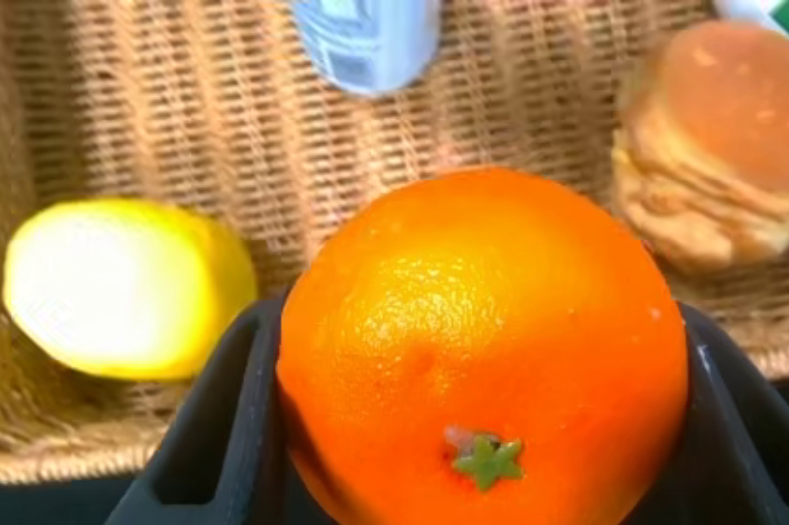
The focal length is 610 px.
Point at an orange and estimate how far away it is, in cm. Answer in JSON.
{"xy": [482, 357], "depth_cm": 8.8}
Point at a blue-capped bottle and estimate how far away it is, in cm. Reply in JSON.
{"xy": [370, 38], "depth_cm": 18.2}
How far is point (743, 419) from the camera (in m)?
0.098
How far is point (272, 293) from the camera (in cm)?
23.9
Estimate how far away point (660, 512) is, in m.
0.242
